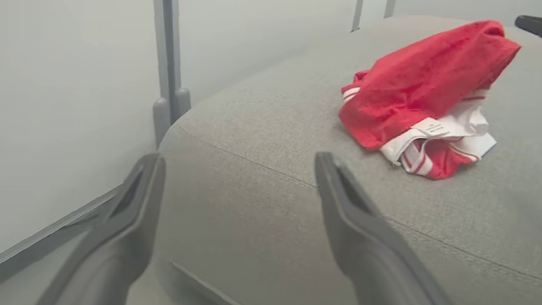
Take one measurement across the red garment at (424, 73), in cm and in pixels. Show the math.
Real size ≈ 8.7 cm
Edge pixels: (410, 44), (445, 114)
Size in pixels = sqrt((445 - 410)^2 + (114 - 44)^2) = 78 px
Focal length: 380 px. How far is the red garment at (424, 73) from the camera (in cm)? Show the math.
Depth = focal length * real size / size in pixels = 380 * 8.7 / 78 = 42.4 cm
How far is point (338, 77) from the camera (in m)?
0.600
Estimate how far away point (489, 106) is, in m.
0.515
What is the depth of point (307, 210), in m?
0.403
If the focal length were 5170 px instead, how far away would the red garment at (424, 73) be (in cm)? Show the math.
Depth = focal length * real size / size in pixels = 5170 * 8.7 / 78 = 576.7 cm
